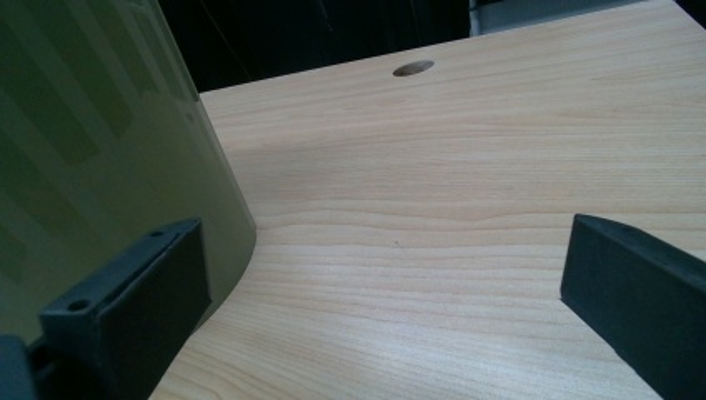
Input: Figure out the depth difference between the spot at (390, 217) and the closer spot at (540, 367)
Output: approximately 9.0 centimeters
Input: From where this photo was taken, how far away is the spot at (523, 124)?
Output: approximately 25.3 centimeters
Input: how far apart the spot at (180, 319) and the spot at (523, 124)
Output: approximately 24.9 centimeters
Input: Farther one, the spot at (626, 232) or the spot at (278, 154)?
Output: the spot at (278, 154)
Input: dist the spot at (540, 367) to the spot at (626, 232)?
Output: approximately 6.7 centimeters
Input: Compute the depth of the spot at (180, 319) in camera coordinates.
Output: approximately 7.5 centimeters
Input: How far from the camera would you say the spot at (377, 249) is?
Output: approximately 19.4 centimeters
